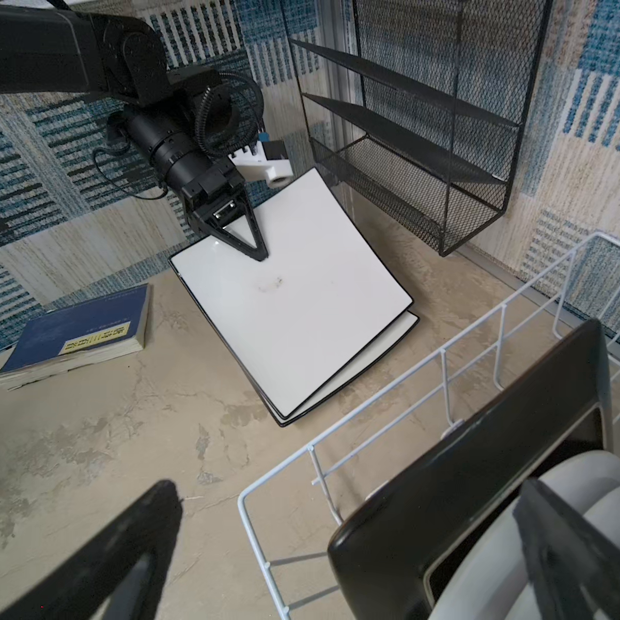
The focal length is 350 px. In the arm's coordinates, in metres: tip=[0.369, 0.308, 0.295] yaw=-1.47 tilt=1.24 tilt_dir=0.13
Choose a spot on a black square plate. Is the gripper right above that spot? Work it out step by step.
Black square plate: pixel (476, 471)
Where the gripper would land: (360, 570)
Gap right in the picture ≈ 0.059 m
Gap up in the picture ≈ 0.035 m
Picture right, in the arm's axes = (cos(yaw), sin(yaw)) = (cos(-1.47), sin(-1.47)) = (0.101, -0.995)
Picture up, in the arm's axes = (-sin(yaw), cos(yaw)) = (0.995, 0.101)
Move = gap right × picture right + gap up × picture up = 0.059 × (0.101, -0.995) + 0.035 × (0.995, 0.101) = (0.041, -0.055) m
Target = tip + move = (0.369, 0.308) + (0.041, -0.055) = (0.410, 0.253) m
Length of the move = √(0.041² + (-0.055)²) = 0.069 m
Lined up (within 0.02 m)? 0.069 ≥ 0.02, so no
